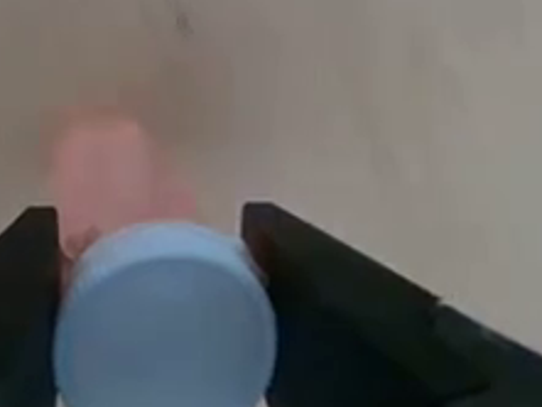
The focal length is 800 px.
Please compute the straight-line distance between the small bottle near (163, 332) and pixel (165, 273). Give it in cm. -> approximately 0.7cm
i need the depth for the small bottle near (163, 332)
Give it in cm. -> approximately 8.9cm
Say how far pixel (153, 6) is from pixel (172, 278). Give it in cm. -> approximately 7.5cm
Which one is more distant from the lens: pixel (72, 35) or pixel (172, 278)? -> pixel (72, 35)
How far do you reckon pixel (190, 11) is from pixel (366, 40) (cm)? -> approximately 3.5cm
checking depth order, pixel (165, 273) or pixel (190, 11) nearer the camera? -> pixel (165, 273)
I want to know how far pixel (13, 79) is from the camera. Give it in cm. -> approximately 14.5cm
